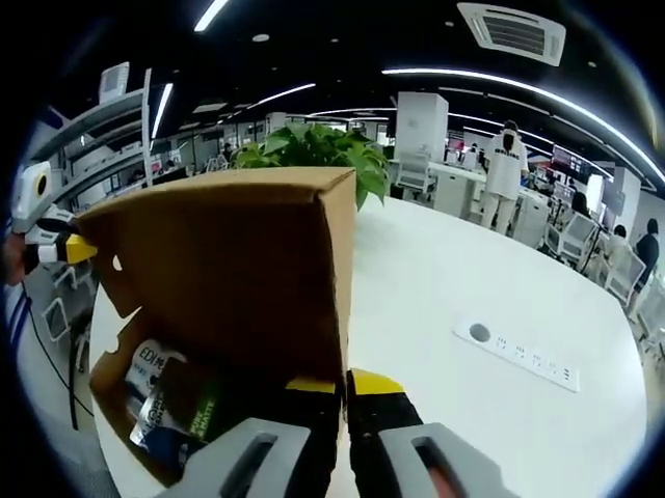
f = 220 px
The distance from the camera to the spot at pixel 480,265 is 0.493 m.
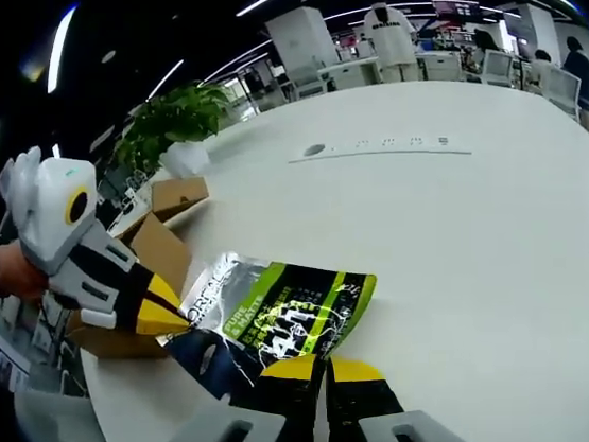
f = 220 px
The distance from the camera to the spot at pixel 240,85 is 5.166 m.
